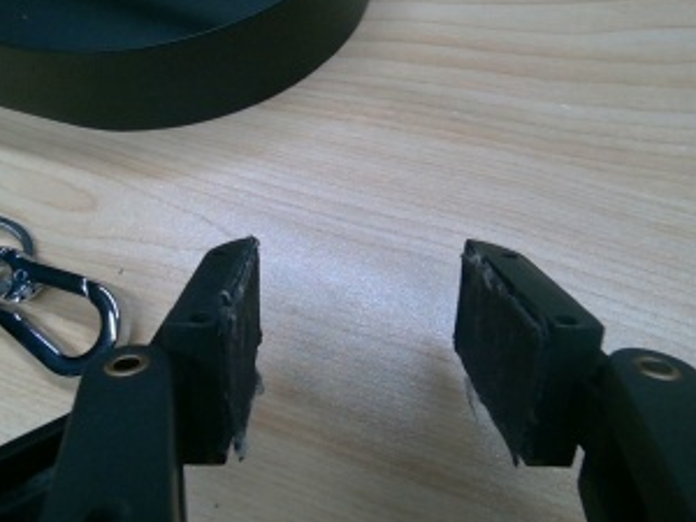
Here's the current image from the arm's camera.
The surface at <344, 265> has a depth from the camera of 0.130 metres.
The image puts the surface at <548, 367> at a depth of 0.070 metres.
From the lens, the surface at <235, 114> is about 0.156 metres away.
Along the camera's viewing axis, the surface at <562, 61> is 0.164 metres out.
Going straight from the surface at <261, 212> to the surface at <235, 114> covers 0.039 metres.
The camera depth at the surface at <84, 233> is 0.136 metres.
